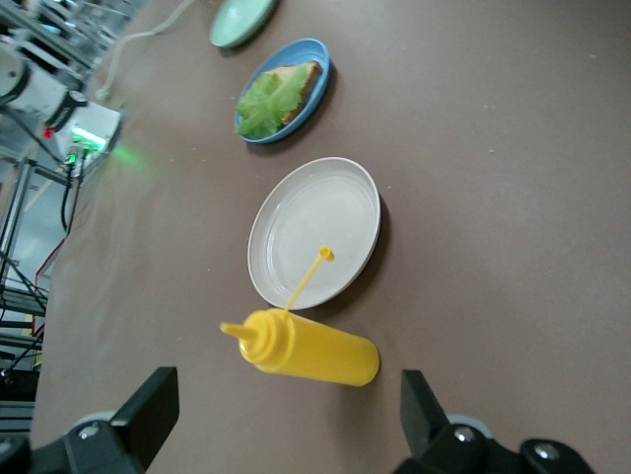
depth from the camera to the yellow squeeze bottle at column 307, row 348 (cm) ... 29.3
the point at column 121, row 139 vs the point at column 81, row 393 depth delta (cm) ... 38.0
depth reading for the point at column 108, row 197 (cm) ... 95.3
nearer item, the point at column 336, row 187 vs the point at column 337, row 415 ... point at column 337, row 415
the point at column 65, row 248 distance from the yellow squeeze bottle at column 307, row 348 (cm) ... 97.6
